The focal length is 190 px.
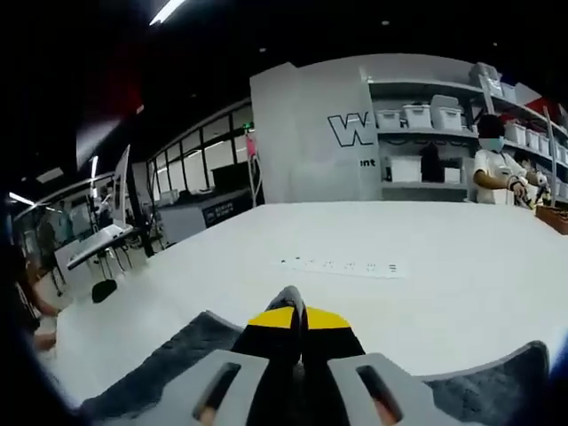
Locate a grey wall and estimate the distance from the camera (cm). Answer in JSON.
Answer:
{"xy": [311, 133], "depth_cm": 237.5}

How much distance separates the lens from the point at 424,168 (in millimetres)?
1668

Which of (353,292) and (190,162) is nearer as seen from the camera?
(353,292)

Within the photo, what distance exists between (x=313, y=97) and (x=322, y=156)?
89.2cm

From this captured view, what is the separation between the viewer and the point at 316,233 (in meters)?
0.535

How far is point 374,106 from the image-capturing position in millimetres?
1846

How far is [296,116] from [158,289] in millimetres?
2573

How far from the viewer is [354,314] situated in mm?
222

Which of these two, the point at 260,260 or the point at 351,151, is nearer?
the point at 260,260

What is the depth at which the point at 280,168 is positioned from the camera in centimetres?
255.7

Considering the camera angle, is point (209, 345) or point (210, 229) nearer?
point (209, 345)

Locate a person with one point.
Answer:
(497, 169)

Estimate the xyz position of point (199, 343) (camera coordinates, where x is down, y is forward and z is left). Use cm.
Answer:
(15.5, 17.8, 12.1)

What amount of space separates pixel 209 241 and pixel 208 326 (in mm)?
425

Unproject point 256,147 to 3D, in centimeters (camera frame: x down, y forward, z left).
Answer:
(-109.6, 259.0, 56.8)

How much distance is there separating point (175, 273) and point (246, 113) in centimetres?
357.0

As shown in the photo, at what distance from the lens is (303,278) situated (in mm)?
329

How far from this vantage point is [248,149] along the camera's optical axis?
2.503m

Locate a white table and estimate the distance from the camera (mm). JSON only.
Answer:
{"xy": [426, 257], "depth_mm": 308}

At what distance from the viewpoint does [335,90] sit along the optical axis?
205.4cm
